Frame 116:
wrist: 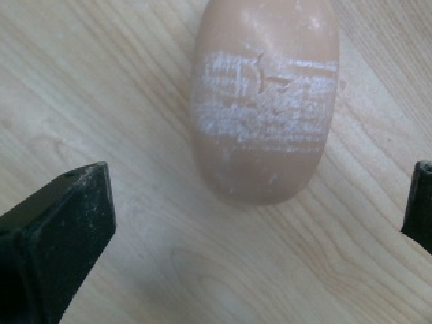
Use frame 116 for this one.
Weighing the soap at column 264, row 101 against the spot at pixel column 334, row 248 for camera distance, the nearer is the soap at column 264, row 101.
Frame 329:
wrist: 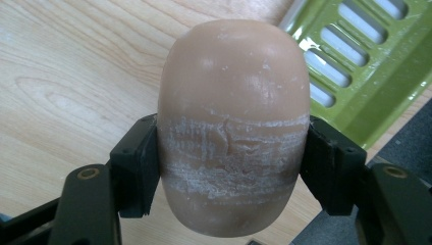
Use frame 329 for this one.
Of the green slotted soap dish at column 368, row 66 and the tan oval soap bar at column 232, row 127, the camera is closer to the tan oval soap bar.
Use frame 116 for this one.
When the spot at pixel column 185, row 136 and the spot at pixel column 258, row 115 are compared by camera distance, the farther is the spot at pixel column 185, row 136.
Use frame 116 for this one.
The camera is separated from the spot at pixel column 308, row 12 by 10.4 cm.
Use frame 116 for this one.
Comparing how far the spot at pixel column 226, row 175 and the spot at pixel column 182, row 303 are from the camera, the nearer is the spot at pixel column 226, row 175.
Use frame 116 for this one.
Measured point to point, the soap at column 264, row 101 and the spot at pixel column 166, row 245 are 9.1 cm apart.
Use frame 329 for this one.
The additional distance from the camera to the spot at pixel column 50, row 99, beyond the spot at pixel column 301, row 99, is 8.6 cm.
